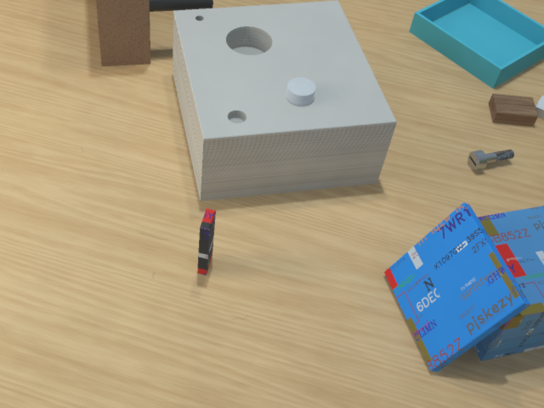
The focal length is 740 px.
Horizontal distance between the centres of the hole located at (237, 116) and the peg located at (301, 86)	0.05 meters
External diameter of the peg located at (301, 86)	0.02 meters
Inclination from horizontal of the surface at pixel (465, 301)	59 degrees
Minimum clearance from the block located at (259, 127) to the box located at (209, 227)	0.05 meters
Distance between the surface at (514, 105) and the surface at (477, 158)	0.08 meters
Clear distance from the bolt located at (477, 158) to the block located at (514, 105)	0.04 meters
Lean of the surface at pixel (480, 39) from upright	90 degrees
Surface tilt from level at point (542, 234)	0 degrees
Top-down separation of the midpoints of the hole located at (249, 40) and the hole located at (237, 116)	0.09 meters
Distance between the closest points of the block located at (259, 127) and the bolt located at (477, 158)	0.08 meters
